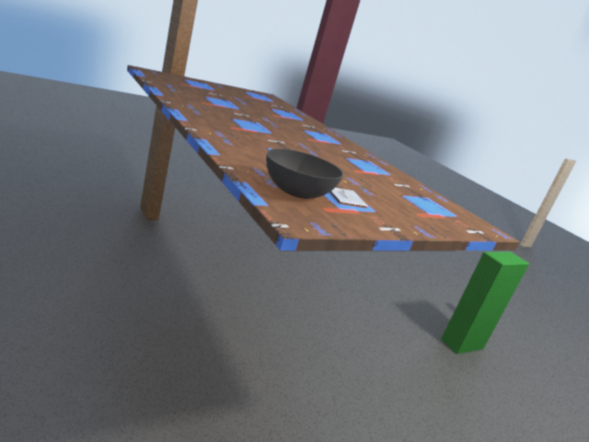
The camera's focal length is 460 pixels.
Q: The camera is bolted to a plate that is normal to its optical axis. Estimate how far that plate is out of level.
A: 68°.
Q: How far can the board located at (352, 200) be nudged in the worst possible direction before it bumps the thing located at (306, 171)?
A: 3 centimeters.
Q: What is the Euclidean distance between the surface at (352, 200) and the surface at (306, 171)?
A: 15 centimeters.
